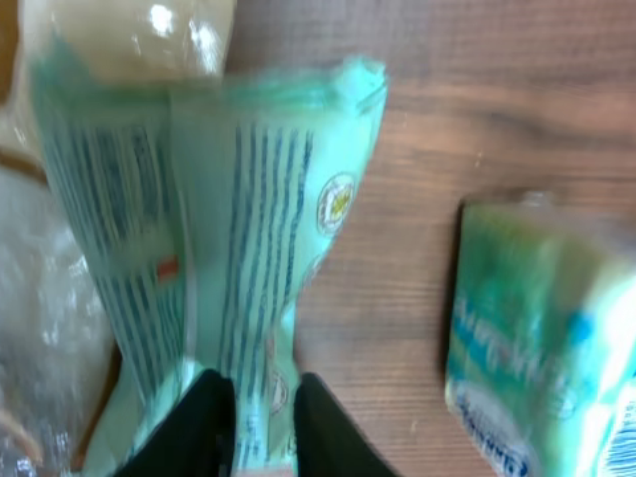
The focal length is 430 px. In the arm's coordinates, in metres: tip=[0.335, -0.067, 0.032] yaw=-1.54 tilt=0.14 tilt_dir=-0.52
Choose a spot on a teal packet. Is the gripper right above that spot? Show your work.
Teal packet: pixel (566, 357)
Where the gripper would land: (254, 381)
Offset right in the picture: about 0.069 m
Offset up in the picture: about 0.008 m
Picture right, in the arm's axes = (cos(yaw), sin(yaw)) = (cos(-1.54), sin(-1.54)) = (0.031, -1.000)
Picture up, in the arm's axes = (-sin(yaw), cos(yaw)) = (1.000, 0.031)
Move = offset right * picture right + offset up * picture up = 0.069 * (0.031, -1.000) + 0.008 * (1.000, 0.031) = (0.010, -0.069) m
Target = tip + move = (0.335, -0.067) + (0.010, -0.069) = (0.345, -0.136) m
Length of the move = sqrt(0.010^2 + (-0.069)^2) = 0.070 m
Lined up (within 0.02 m)? 0.070 >= 0.02, so no
